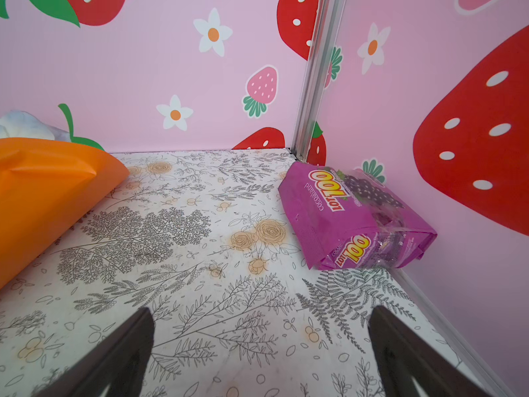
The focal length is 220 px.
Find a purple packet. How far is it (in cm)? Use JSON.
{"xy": [354, 220], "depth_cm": 23.1}
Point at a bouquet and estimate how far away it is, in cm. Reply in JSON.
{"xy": [10, 206], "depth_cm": 17.2}
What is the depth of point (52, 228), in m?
0.202
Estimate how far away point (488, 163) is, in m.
0.219
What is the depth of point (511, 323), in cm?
21.4
